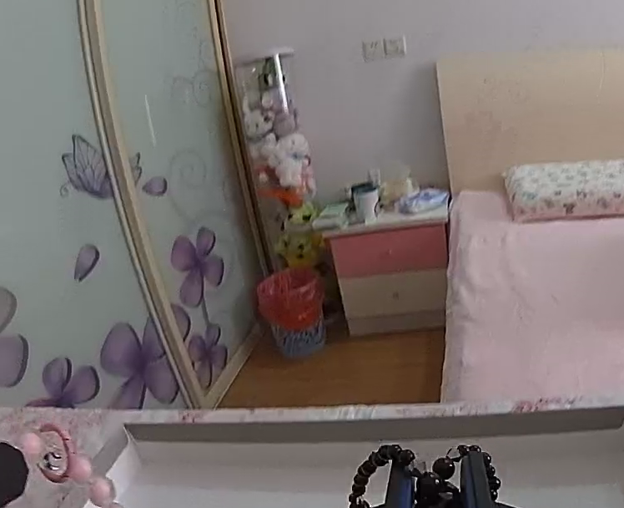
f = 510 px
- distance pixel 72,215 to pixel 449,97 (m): 1.42
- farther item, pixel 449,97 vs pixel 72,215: pixel 449,97
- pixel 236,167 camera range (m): 2.24
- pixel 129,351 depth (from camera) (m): 1.48
